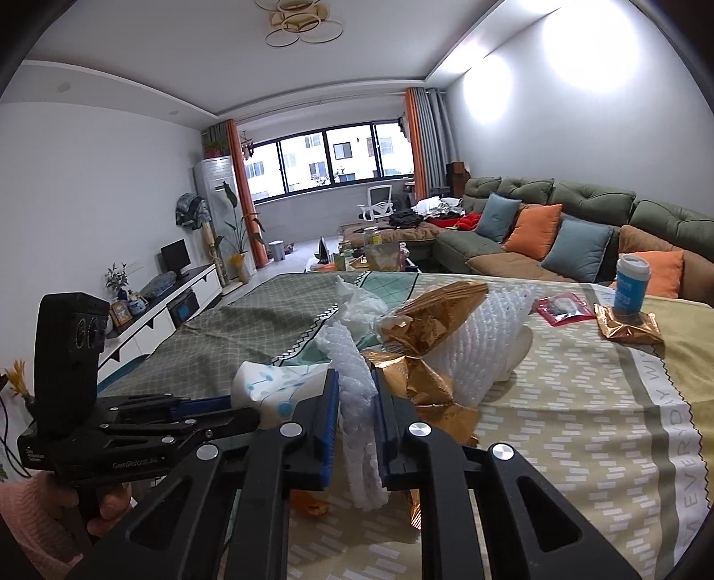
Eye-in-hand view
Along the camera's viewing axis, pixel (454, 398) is 0.17 meters out.
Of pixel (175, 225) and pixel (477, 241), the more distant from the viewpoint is pixel (175, 225).
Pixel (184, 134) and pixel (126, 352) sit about 2.88 meters from each other.
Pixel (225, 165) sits 2.89 meters from the camera.
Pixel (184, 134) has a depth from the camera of 2.50 meters.
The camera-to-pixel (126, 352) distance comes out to 1.30 meters.
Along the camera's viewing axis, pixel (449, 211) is 2.60 meters out.
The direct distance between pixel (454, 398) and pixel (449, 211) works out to 2.81 meters.
